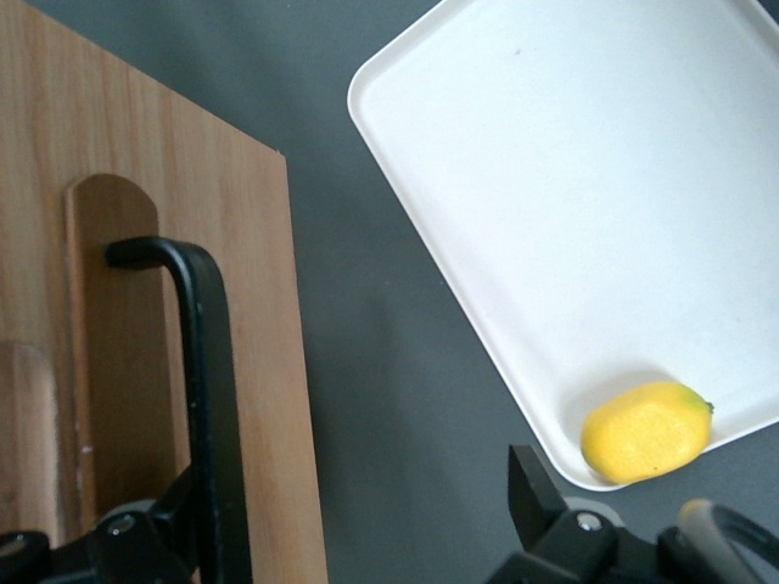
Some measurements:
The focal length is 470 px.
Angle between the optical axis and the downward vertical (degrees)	20°
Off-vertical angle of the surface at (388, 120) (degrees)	89°
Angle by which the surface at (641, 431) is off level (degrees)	10°
